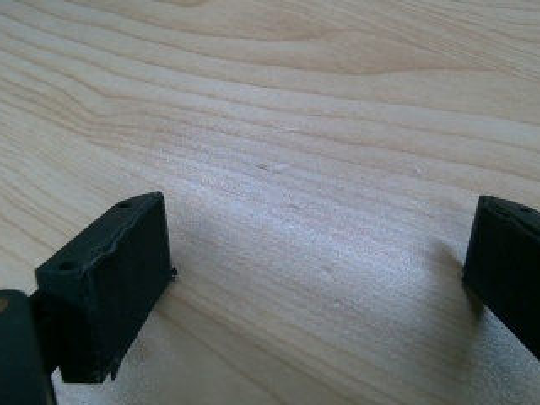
Q: So how far away from us is point (193, 361) in this picture, in inches? Tell me briefly.
A: Roughly 3.6 inches from the viewpoint.
Q: Tell me which of point (76, 63) and point (377, 206) is more distant from the lens. Tell me briefly.
A: Probably point (76, 63).
Q: Judging by depth only, is point (517, 235) nearer to the viewer than point (279, 233)?
A: Yes
